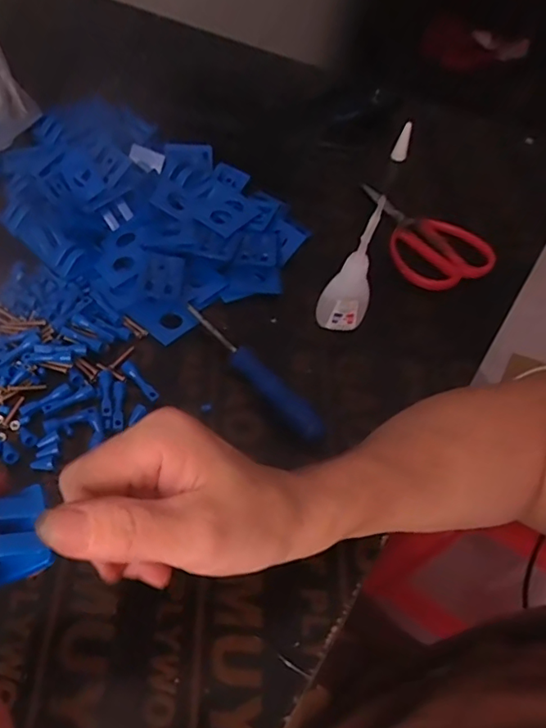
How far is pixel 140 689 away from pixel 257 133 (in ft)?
1.631

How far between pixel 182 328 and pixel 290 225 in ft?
0.455

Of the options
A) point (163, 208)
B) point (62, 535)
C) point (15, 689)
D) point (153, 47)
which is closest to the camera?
point (62, 535)

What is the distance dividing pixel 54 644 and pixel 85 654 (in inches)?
0.71

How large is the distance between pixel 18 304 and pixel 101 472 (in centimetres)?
26.3

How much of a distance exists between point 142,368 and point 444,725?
28.0cm

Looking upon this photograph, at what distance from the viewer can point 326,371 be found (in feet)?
1.372

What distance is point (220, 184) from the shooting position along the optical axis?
0.504 meters

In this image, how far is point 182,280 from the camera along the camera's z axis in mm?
441

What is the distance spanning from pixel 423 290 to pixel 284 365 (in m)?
0.144

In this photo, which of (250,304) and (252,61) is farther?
(252,61)

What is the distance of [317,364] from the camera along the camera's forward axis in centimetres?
42.1

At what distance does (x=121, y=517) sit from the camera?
0.182 meters

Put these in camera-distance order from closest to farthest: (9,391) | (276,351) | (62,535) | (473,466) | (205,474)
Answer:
1. (62,535)
2. (205,474)
3. (473,466)
4. (9,391)
5. (276,351)

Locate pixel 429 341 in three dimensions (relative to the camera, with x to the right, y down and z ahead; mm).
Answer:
(116, -14, 449)

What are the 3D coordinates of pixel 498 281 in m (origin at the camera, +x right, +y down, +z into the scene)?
(0.180, -0.064, 0.496)

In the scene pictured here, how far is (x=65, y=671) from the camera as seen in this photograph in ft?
0.853

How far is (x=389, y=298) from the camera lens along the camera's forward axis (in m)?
0.464

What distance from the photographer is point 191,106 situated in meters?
0.591

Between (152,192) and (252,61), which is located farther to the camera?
(252,61)

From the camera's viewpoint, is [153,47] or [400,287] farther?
[153,47]

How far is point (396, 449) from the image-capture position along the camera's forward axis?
0.292 meters

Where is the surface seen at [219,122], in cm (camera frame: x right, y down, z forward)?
(-5.9, -24.1, 58.1)
